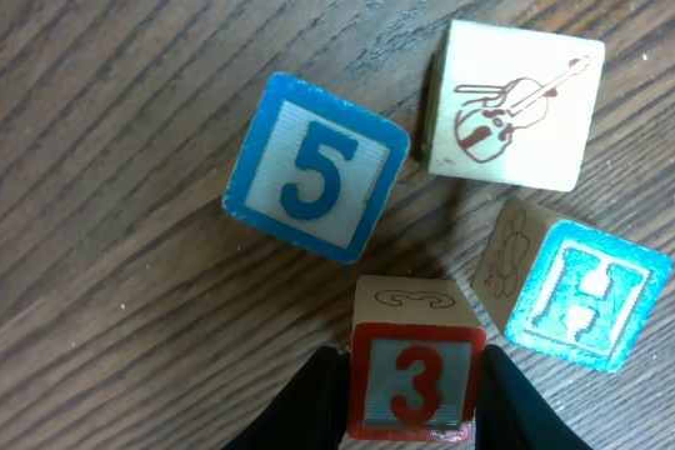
Would the horizontal pixel coordinate of the centre be smaller than that of the cream-white cube seen at x=514, y=86?
=> yes
After rotating the photo 90 degrees clockwise, is the blue cube seen at x=323, y=150 lower or higher than the cream-white cube seen at x=514, y=86?
=> higher
